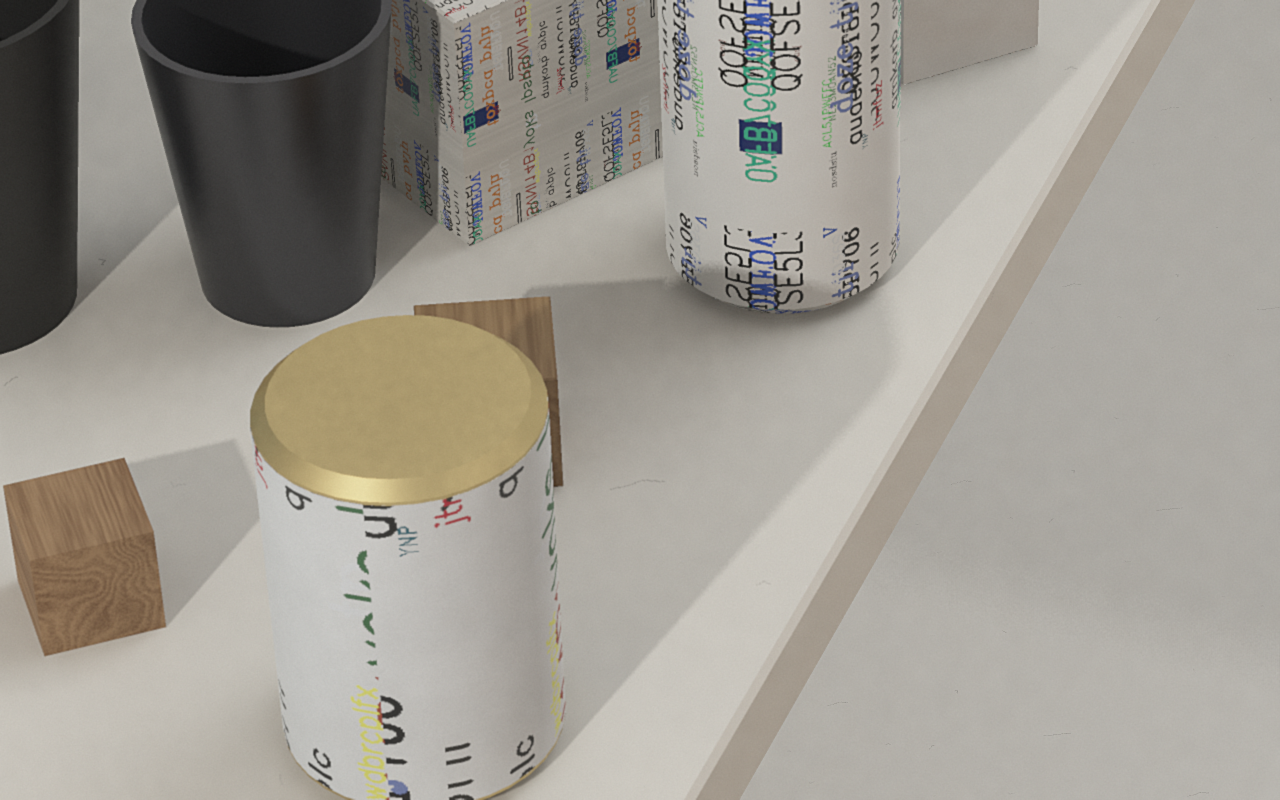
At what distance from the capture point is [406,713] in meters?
1.098

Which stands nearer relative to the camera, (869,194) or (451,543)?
(451,543)

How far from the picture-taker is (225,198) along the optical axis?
125.7 cm

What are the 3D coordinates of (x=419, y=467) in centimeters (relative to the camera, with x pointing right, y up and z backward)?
(-5.3, -1.6, -106.0)

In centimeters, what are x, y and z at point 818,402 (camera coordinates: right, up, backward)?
(5.1, -0.1, -125.3)

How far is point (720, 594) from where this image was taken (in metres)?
1.188

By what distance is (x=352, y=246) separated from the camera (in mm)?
1281

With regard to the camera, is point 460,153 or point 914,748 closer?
point 460,153

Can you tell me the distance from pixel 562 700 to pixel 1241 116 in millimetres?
1959

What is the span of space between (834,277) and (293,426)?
0.250m

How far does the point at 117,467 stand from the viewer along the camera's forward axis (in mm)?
1186

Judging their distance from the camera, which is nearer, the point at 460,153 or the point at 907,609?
the point at 460,153

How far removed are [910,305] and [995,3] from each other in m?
0.134

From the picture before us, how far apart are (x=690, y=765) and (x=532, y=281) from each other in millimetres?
218

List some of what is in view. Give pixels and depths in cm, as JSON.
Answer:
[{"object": "cube", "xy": [85, 556], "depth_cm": 116.2}]

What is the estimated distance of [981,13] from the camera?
4.514 ft

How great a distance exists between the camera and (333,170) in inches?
49.38

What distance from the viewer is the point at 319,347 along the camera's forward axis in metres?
1.099
